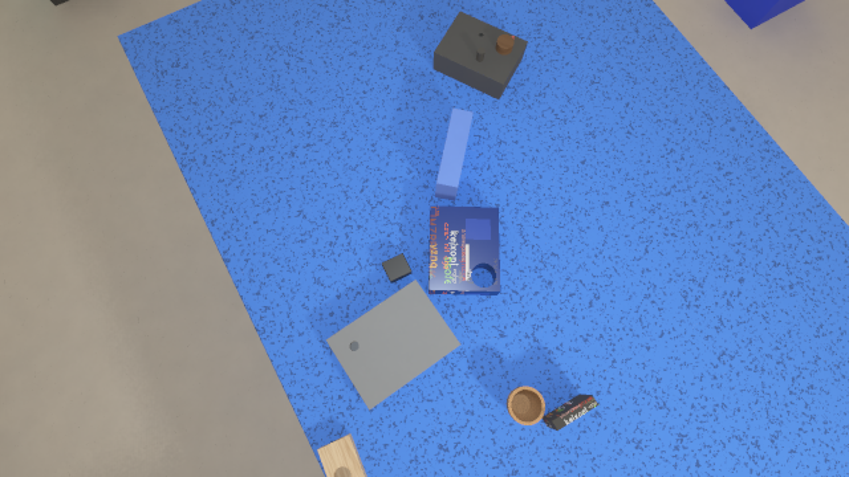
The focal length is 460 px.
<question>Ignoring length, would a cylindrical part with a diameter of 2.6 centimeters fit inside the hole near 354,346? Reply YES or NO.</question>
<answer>NO.</answer>
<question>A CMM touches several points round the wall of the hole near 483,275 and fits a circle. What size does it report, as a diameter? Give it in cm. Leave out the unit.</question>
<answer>4.2</answer>
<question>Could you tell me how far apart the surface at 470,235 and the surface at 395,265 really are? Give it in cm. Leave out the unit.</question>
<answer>13.7</answer>
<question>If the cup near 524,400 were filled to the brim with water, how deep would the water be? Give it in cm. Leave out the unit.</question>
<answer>4.3</answer>
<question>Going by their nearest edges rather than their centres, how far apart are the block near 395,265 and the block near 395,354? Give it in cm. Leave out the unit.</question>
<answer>1.7</answer>
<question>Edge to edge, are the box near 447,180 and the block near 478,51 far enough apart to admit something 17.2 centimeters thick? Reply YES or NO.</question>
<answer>NO.</answer>
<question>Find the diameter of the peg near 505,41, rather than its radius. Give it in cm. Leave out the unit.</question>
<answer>3.2</answer>
